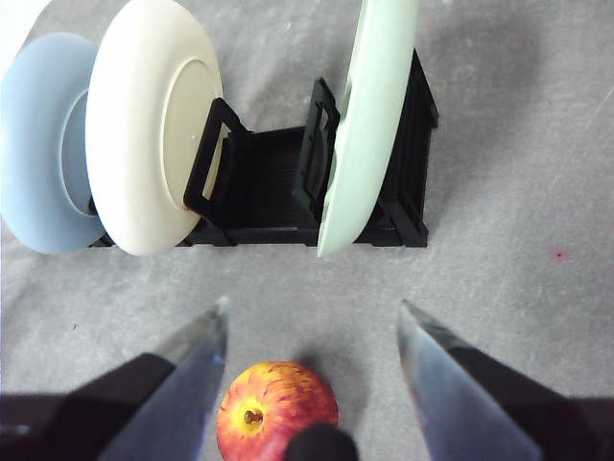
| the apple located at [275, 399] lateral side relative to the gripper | left |
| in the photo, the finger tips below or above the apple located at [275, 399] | above |
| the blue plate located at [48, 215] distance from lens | 318 millimetres |
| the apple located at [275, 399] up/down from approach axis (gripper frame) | 110 millimetres down |
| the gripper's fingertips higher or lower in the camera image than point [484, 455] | higher |
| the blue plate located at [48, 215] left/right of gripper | left |
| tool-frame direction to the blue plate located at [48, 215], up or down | down |
